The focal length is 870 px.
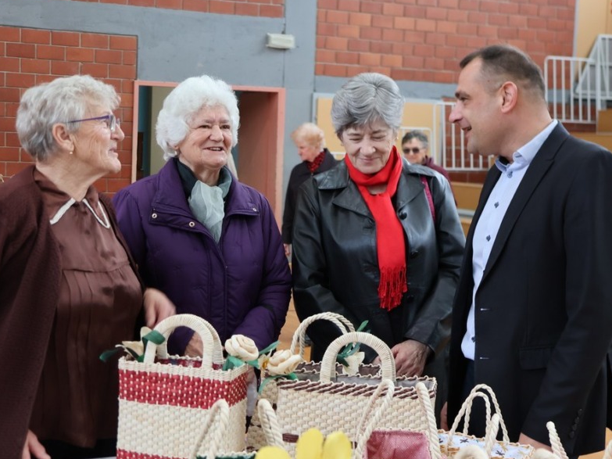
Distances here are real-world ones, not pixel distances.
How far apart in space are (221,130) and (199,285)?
1.42 ft

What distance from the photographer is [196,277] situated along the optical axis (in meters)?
2.25

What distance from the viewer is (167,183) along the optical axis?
231cm

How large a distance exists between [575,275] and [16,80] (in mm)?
5815

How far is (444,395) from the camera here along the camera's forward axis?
258 cm

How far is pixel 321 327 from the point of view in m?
2.41

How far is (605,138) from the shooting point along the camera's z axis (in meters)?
8.64

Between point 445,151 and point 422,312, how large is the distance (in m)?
6.39

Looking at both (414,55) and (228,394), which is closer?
(228,394)

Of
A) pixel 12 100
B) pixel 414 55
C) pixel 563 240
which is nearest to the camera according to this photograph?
pixel 563 240

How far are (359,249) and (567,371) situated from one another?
0.70 meters

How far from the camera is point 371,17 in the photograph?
814 centimetres

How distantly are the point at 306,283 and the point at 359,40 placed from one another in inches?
238

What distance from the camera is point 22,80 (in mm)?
6855

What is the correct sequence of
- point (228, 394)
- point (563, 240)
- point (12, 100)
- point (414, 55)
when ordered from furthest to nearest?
point (414, 55)
point (12, 100)
point (563, 240)
point (228, 394)

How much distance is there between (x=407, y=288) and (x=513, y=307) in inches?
17.8

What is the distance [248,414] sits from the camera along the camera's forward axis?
6.09 ft

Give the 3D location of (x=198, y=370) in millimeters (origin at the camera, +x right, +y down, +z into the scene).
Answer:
(-209, 273, 1678)

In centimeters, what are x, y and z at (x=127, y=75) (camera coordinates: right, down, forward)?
(-149, -129, 723)

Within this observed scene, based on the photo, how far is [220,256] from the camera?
7.42ft

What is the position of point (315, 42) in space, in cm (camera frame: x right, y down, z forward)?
(9, -171, 794)

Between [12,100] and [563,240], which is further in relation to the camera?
[12,100]
